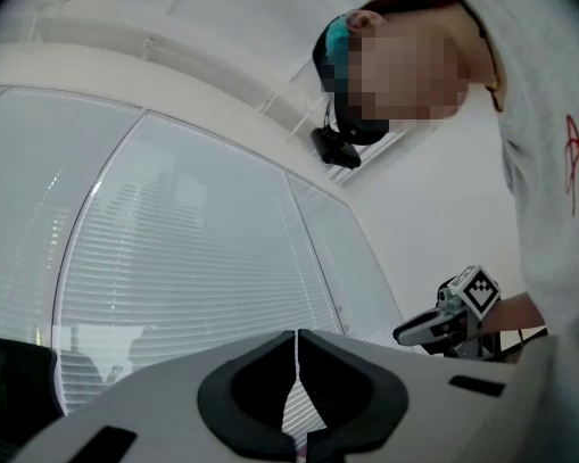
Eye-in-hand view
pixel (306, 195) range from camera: 4.8 feet
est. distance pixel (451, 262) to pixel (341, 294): 4.5 feet
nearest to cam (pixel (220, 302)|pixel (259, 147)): pixel (220, 302)
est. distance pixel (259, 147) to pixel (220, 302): 4.3 feet
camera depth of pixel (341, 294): 3.2 feet
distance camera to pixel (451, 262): 4.3 feet
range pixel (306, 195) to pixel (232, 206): 2.6 feet
